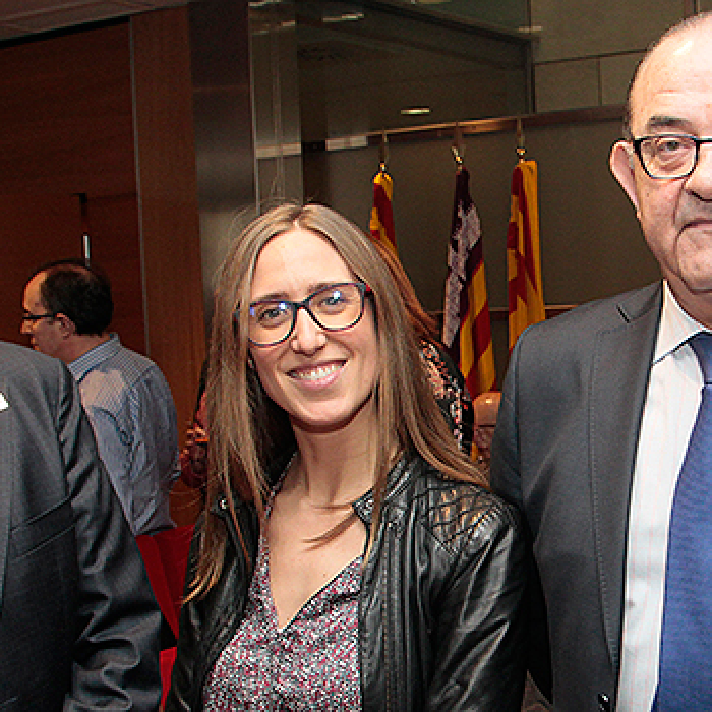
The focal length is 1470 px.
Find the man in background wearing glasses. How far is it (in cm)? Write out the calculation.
Position in the image: (108, 385)
Edges: (51, 263), (171, 527)
Apparent size = √((171 − 51)² + (527 − 263)²) = 290 px
Actual size ≈ 63.5 cm
Depth = focal length × actual size / apparent size = 1470 × 63.5 / 290 = 321.9 cm
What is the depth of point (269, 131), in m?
4.004
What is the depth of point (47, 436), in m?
1.521
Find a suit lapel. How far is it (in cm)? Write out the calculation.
Position in the image: (619, 444)
Edges: (611, 664), (631, 298)
Apparent size = √((631 − 611)² + (664 − 298)²) = 367 px
Actual size ≈ 36.2 cm
Depth = focal length × actual size / apparent size = 1470 × 36.2 / 367 = 145.0 cm
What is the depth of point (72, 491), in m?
1.540
